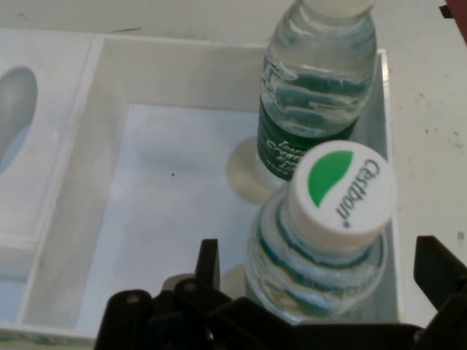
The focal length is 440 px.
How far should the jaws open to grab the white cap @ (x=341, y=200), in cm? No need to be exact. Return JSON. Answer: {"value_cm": 3}
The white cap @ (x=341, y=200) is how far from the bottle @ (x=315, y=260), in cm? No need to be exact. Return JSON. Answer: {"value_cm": 3}
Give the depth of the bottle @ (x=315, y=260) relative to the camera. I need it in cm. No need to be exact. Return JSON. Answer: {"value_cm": 16}
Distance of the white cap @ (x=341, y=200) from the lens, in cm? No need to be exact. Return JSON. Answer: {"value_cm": 13}
